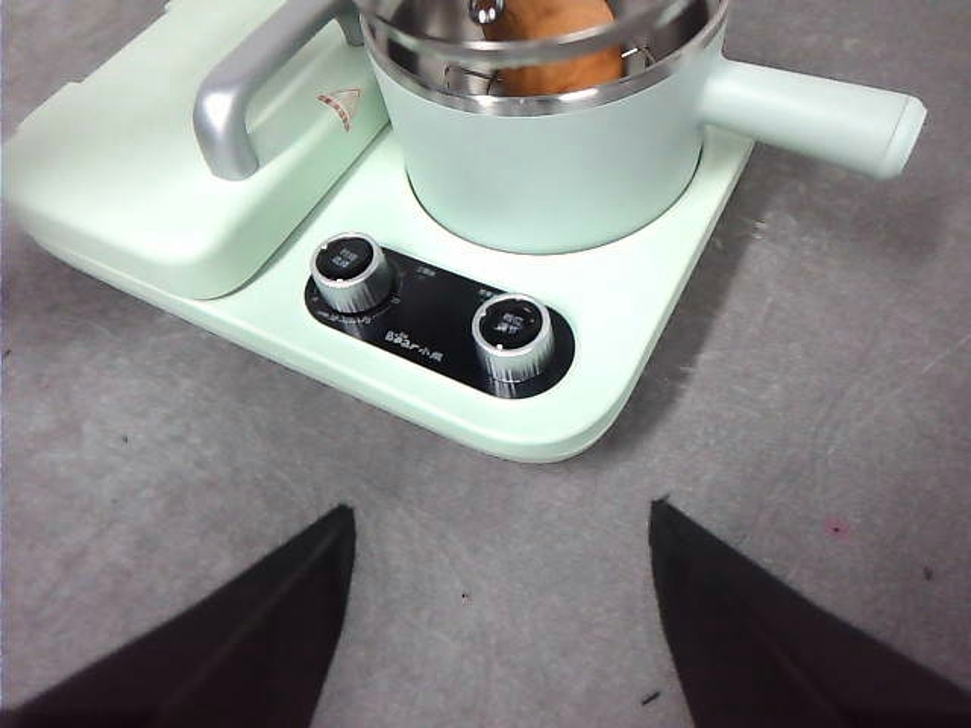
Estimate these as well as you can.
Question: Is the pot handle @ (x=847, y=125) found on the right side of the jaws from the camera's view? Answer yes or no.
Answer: Yes

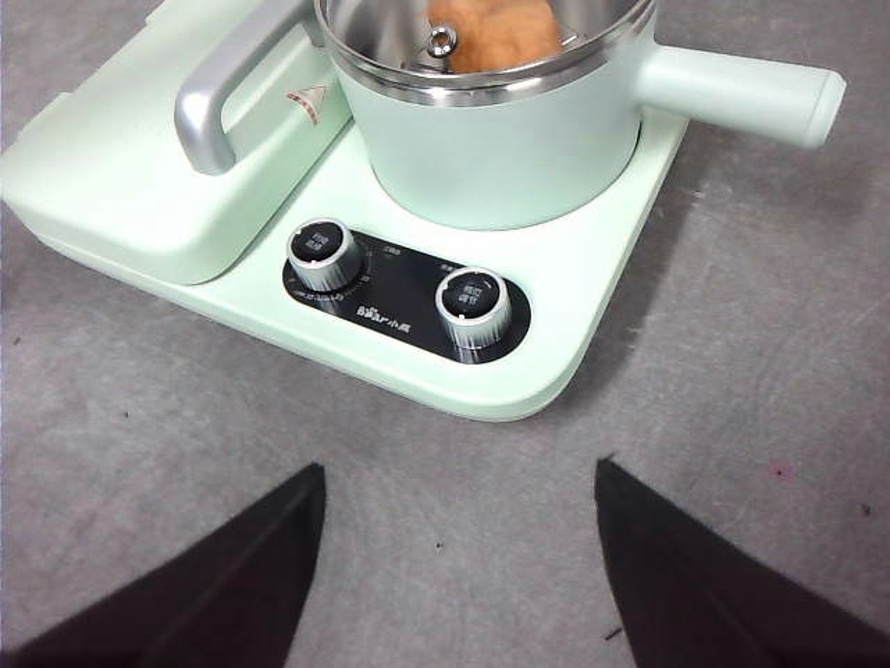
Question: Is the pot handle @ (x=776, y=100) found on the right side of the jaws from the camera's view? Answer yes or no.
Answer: Yes

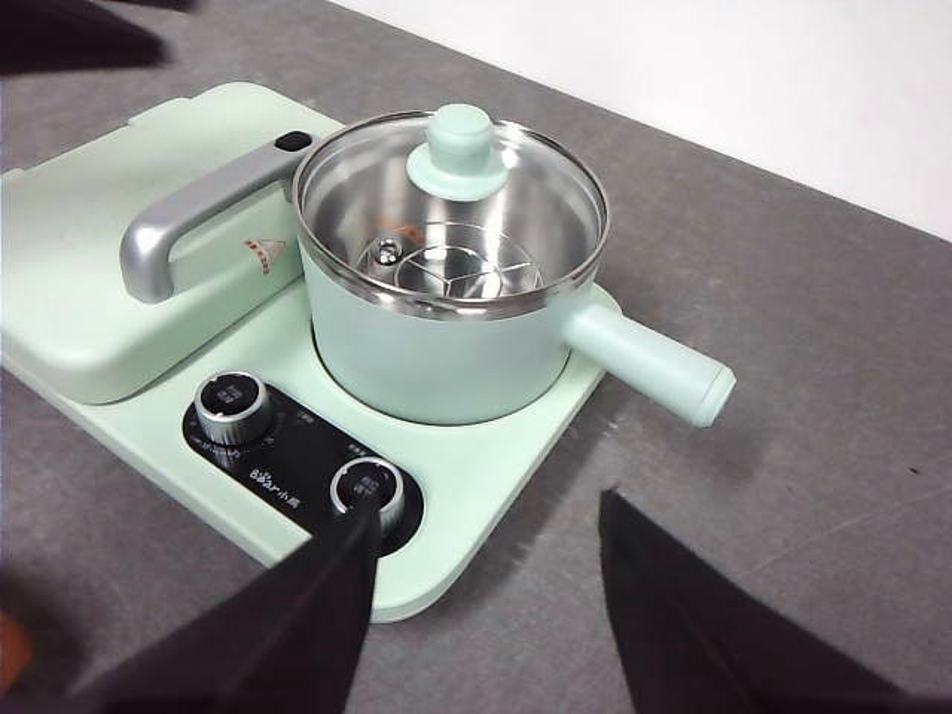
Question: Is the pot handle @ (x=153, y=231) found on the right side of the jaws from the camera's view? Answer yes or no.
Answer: No

